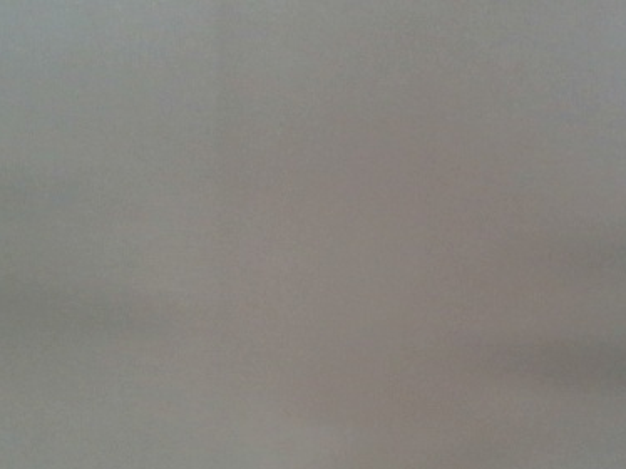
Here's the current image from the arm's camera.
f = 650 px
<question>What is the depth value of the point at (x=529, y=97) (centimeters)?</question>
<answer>49.0cm</answer>
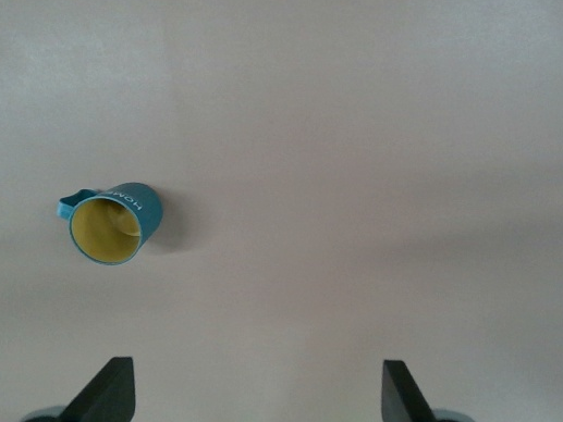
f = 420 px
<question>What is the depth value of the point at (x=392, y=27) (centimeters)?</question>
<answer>50.4cm</answer>
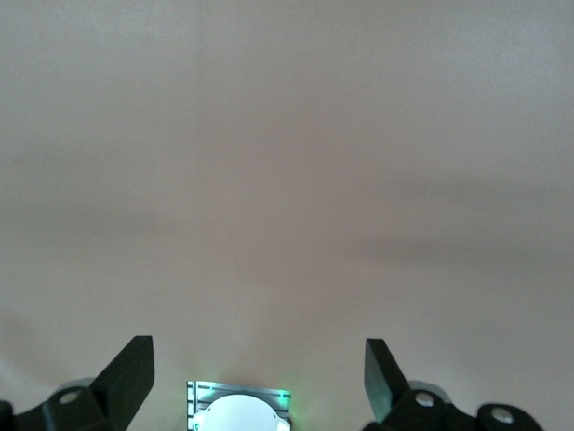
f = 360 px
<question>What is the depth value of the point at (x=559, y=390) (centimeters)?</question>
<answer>64.5cm</answer>
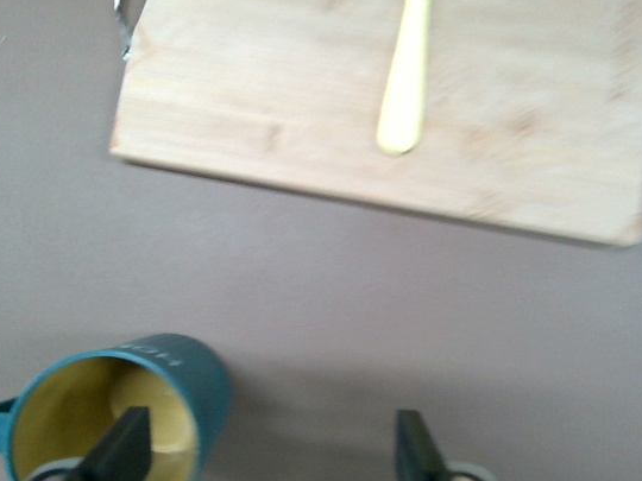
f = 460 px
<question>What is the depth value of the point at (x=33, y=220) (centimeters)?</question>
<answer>29.4cm</answer>
